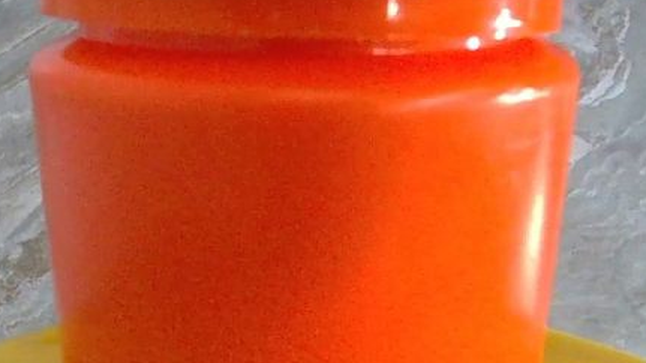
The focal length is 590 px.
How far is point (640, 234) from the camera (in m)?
0.385
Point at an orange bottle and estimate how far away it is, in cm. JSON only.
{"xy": [305, 114], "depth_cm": 4.5}
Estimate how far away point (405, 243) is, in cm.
4.8
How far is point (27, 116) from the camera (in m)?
0.416
